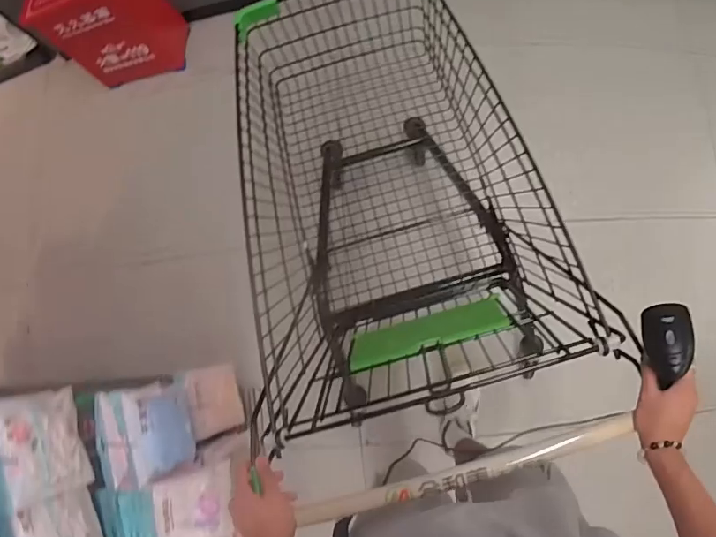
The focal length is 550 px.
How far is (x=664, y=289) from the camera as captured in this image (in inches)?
62.50

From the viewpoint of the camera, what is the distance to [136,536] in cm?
73.7

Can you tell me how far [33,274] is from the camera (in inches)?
72.29

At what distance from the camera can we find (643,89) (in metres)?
1.702

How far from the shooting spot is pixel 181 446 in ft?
2.922

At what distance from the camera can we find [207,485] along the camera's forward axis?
90.8cm

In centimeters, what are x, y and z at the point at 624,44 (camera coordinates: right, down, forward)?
(94.5, -86.0, 172.7)

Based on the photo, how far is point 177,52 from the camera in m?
1.747

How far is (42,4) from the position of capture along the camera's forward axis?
1.282 m

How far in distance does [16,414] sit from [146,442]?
0.263 meters

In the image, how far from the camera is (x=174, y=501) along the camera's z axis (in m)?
0.805

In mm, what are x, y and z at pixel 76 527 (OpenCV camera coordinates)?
(-393, 329, 606)

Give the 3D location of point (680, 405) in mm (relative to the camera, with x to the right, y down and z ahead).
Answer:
(366, 150, 531)
